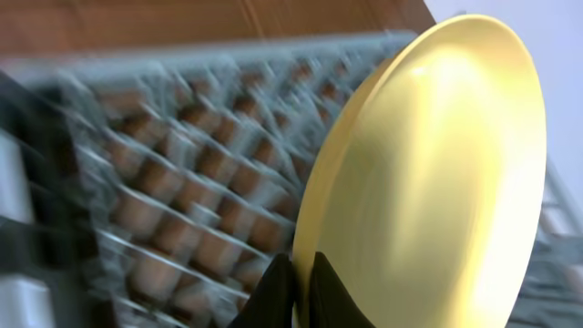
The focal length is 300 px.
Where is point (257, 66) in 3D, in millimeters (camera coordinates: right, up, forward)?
(-40, 108, 326)

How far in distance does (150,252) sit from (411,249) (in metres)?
0.207

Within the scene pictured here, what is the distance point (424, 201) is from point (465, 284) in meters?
0.061

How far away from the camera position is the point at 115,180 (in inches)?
10.00

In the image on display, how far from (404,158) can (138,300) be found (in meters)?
0.231

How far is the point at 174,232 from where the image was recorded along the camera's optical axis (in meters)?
0.263

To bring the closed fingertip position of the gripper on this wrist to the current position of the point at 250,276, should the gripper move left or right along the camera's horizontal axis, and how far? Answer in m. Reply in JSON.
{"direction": "left", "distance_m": 0.038}

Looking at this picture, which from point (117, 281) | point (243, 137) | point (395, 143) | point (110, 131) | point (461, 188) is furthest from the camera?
point (243, 137)

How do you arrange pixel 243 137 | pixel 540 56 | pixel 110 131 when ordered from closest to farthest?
pixel 110 131 < pixel 243 137 < pixel 540 56

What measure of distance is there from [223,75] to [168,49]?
0.069 metres

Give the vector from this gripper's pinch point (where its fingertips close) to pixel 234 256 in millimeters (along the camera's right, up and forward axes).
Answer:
(-54, -51, 178)

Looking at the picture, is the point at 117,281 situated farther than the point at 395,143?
Yes

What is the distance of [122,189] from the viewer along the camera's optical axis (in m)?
0.255

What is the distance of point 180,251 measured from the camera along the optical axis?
0.260 m

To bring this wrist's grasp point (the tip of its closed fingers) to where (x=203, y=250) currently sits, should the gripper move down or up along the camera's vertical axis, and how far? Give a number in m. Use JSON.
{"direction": "down", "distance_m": 0.044}

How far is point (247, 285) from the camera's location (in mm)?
266

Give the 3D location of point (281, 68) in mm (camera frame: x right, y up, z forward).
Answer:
(-15, 111, 341)

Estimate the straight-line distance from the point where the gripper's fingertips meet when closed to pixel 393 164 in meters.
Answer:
0.079

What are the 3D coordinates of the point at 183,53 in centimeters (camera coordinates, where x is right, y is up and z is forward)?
(-10.8, 11.0, 29.0)

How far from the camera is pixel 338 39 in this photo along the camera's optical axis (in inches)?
14.60

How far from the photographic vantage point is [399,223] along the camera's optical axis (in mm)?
151

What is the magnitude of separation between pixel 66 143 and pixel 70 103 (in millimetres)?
37

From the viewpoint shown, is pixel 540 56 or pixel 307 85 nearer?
pixel 307 85

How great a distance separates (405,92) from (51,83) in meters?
0.276

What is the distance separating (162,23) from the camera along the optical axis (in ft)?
1.065

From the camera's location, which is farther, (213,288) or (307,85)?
(307,85)

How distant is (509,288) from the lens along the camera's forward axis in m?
0.175
